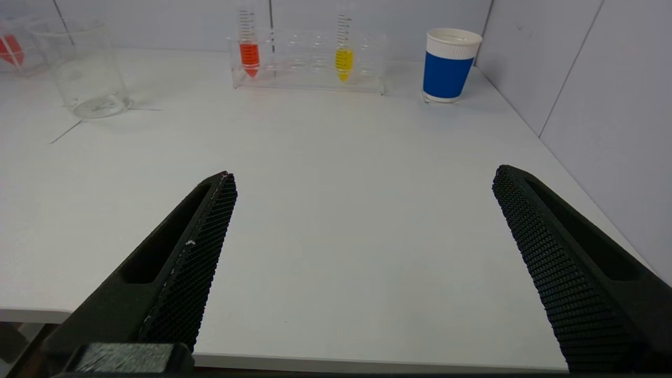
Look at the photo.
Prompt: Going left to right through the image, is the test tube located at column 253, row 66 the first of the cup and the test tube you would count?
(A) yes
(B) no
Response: A

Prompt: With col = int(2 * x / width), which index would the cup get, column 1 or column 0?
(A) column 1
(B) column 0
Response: A

